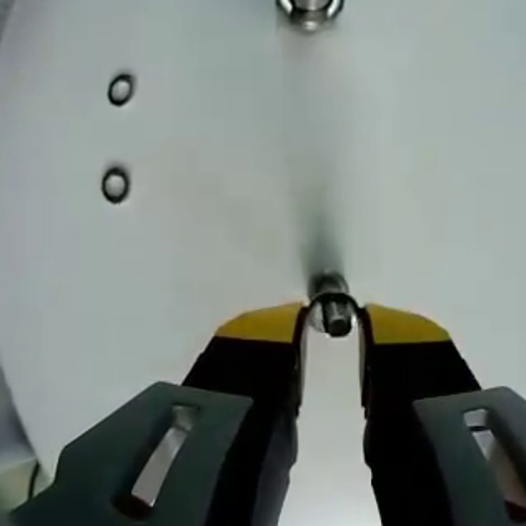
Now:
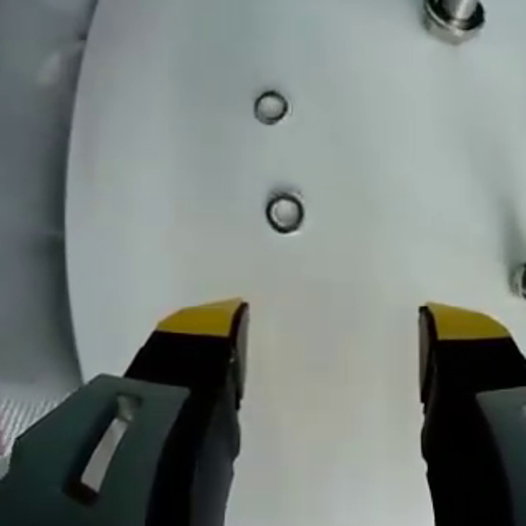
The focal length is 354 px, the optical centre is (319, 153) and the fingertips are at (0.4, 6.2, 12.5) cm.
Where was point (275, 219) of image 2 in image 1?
[107, 190]
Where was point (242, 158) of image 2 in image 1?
[90, 134]
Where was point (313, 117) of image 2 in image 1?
[156, 101]
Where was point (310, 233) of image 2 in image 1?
[132, 207]
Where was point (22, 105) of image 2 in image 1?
out of view
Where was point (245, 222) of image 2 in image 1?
[87, 189]
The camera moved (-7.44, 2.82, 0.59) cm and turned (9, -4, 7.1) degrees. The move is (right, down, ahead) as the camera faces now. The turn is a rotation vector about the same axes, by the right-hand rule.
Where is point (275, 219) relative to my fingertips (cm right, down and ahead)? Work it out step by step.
Same point in image 1: (107, 190)
Lens distortion: too large to triangulate
Estimated depth ≈ 15.6 cm
Right of the camera = (x − centre x) × depth / focal length = (275 − 319) × 15.6 / 354 = -1.9 cm
Down from the camera = (y − centre y) × depth / focal length = (219 − 153) × 15.6 / 354 = 2.9 cm
Offset = (right, down, depth) − fingertips = (-1.9, 2.9, 15.6) − (0.4, 6.2, 12.5) = (-2.3, -3.3, 3.1) cm
Is that point where the fingertips would close? no
